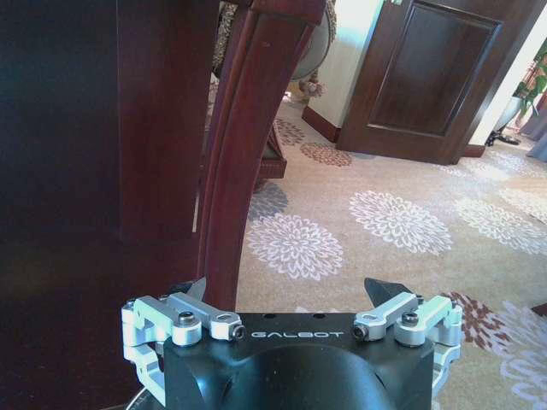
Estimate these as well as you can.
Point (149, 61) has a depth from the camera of 62.9 cm.
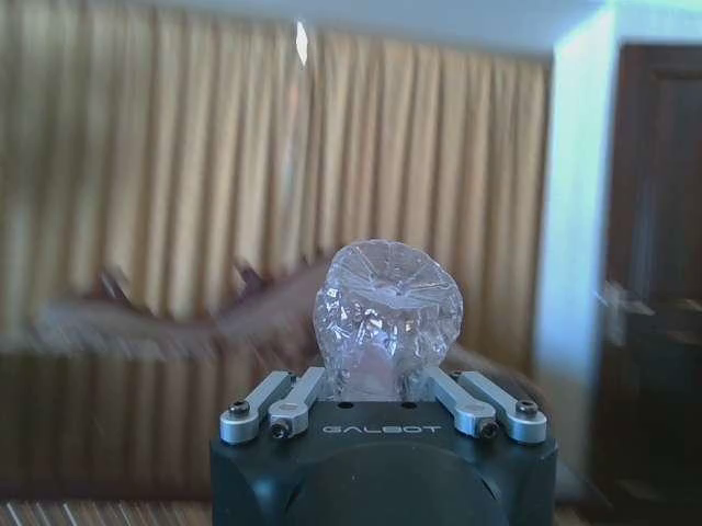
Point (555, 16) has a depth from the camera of 180.9 cm.
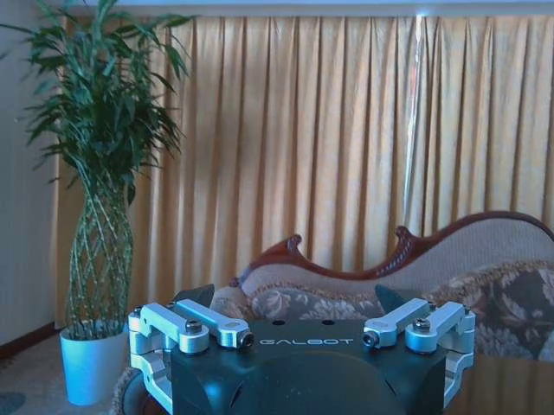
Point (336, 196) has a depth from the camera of 232.1 cm.
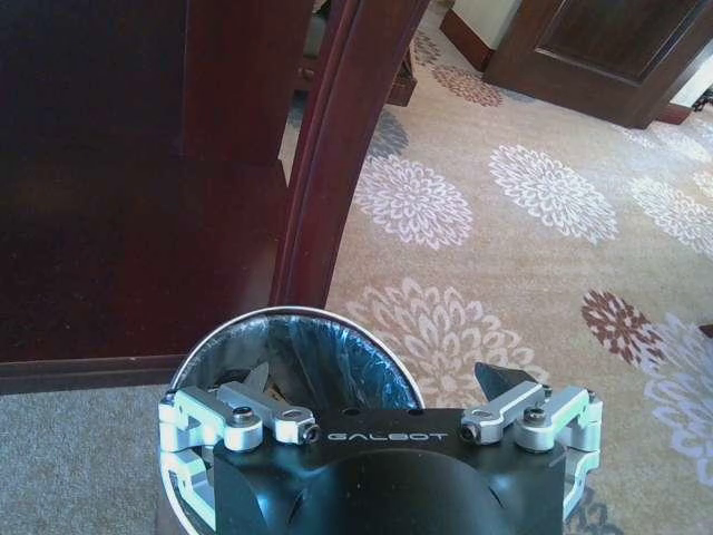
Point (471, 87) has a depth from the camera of 160.7 cm.
